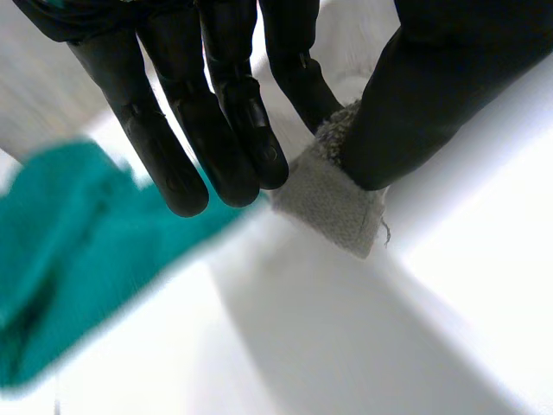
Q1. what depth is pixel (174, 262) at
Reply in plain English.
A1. Pixel (174, 262) sits about 251mm away.

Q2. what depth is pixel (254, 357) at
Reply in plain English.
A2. Pixel (254, 357) sits about 182mm away.

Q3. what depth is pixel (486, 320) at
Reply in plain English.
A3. Pixel (486, 320) sits about 140mm away.

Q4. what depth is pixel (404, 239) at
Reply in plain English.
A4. Pixel (404, 239) sits about 180mm away.

